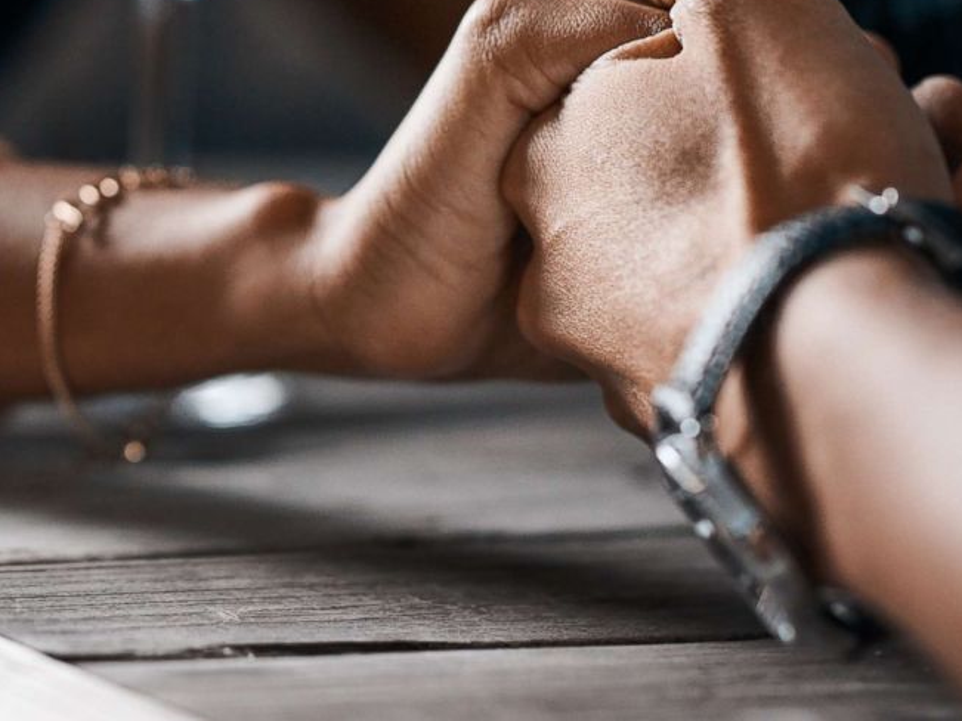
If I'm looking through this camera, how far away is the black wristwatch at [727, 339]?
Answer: ~417 millimetres
